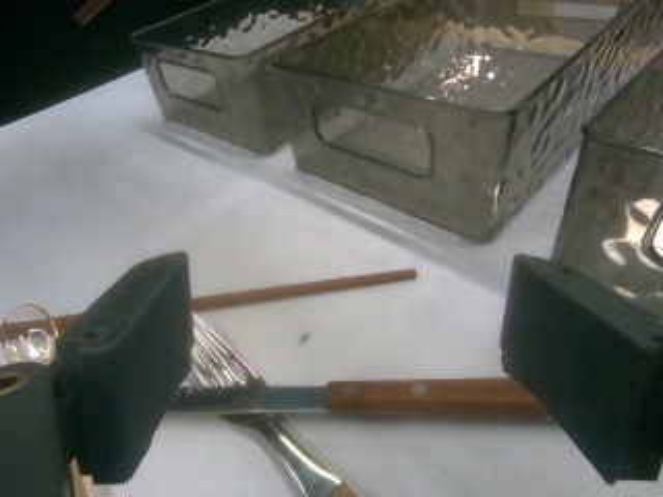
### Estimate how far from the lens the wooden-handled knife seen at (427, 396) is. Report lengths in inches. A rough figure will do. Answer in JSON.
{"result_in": 7}

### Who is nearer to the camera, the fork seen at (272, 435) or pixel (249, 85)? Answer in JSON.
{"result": "fork seen at (272, 435)"}

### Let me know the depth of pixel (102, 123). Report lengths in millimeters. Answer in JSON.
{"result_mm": 429}

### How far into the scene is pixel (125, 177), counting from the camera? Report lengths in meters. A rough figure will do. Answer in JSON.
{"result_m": 0.35}

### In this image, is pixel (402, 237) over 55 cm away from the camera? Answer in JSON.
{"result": false}

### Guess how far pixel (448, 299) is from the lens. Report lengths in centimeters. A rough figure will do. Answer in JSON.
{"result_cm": 22}

